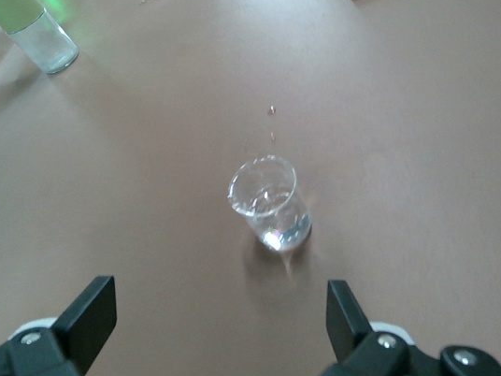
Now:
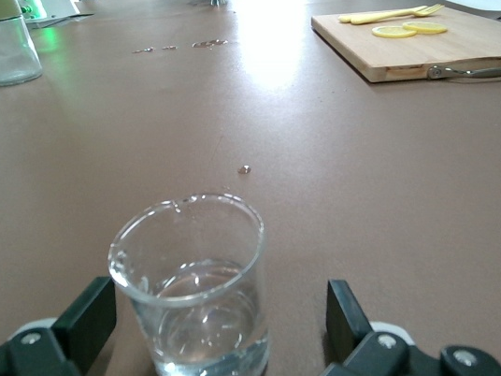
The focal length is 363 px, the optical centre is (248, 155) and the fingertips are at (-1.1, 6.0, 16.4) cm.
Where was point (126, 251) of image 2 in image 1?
[233, 193]
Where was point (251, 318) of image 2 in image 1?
[299, 207]
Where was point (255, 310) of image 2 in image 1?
[300, 203]
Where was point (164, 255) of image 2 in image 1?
[249, 189]
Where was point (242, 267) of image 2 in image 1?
[289, 190]
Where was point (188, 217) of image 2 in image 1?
[255, 170]
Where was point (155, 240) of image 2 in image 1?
[243, 184]
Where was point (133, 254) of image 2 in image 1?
[236, 194]
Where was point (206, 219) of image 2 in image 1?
[264, 169]
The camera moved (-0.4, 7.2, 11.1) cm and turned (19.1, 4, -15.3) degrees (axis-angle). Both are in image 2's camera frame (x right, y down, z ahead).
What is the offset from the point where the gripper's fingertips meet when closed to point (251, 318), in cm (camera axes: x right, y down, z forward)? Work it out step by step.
Match in image 1: (299, 207)
Lens distortion: small
Corrected for the turn = (299, 207) rotated by (-19.1, -4, 15.3) degrees = (243, 350)
Disparity in y = 350 - 318 = 32 px
Pixels from centre = 350 - 155 = 195 px
Depth = (focal length × move down - pixels from centre × move ahead) / disparity = (363 × 7.2 - 195 × 11.1) / 32 = (2613.6 - 2164.5) / 32 = 449.1 / 32 = 14.0 cm
Right of the camera = (x - centre x) × depth / focal length = (251 - 248) × 14.0 / 363 = 0.1 cm
Down from the camera = (y - centre y) × depth / focal length = (318 - 155) × 14.0 / 363 = 6.3 cm
From the fingertips = (right, down, depth) - fingertips = (0.1, 6.3, 14.0) - (-1.1, 6.0, 16.4) = (1.2, 0.3, -2.4) cm
Between the fingers? yes
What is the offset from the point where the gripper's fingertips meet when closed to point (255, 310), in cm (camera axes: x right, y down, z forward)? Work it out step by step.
Match in image 1: (300, 203)
Lens distortion: small
Corrected for the turn = (300, 203) rotated by (-19.1, -4, 15.3) degrees = (245, 345)
Disparity in y = 345 - 310 = 35 px
Pixels from centre = 345 - 155 = 190 px
Depth = (focal length × move down - pixels from centre × move ahead) / disparity = (363 × 7.2 - 190 × 11.1) / 35 = (2613.6 - 2109) / 35 = 504.6 / 35 = 14.4 cm
Right of the camera = (x - centre x) × depth / focal length = (255 - 248) × 14.4 / 363 = 0.3 cm
Down from the camera = (y - centre y) × depth / focal length = (310 - 155) × 14.4 / 363 = 6.1 cm
From the fingertips = (right, down, depth) - fingertips = (0.3, 6.1, 14.4) - (-1.1, 6.0, 16.4) = (1.4, 0.1, -2.0) cm
Between the fingers? yes
